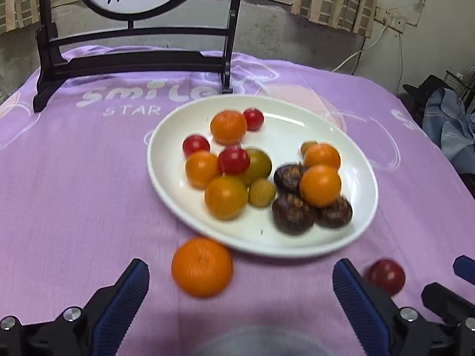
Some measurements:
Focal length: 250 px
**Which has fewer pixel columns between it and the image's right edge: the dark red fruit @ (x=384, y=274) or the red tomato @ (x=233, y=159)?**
the dark red fruit

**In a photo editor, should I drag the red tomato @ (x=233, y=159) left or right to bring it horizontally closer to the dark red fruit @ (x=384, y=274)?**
right

